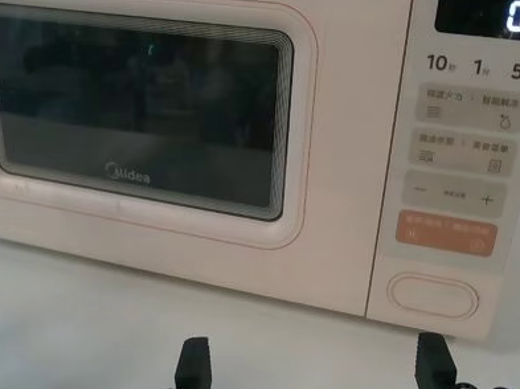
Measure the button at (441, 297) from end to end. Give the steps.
True size ≈ 5.6 cm
Opposite edges: (387, 288), (476, 303)
Size in the image = √((476 − 387)² + (303 − 288)²) = 90 px
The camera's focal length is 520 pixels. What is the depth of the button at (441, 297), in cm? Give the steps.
Depth = focal length × true size ÷ size in the image = 520 × 5.6 ÷ 90 = 32.4 cm
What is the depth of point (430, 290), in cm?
33.6
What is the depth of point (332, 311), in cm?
38.1
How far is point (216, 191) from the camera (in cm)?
35.8
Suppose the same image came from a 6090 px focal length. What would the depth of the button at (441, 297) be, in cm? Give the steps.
Depth = focal length × true size ÷ size in the image = 6090 × 5.6 ÷ 90 = 378.9 cm
